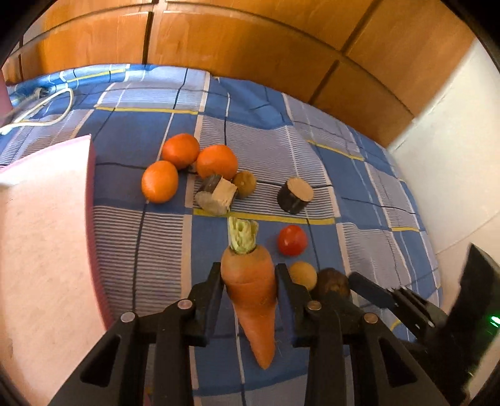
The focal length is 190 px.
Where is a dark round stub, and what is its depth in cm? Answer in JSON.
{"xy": [295, 195], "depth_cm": 19.1}
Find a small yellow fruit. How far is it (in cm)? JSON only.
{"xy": [302, 275], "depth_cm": 15.8}
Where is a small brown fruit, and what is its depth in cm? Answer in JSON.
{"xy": [244, 183], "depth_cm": 18.4}
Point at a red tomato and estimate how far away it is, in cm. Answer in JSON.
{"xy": [292, 240], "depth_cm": 17.1}
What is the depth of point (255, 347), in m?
0.114
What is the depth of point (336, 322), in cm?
6.2
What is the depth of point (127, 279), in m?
0.122
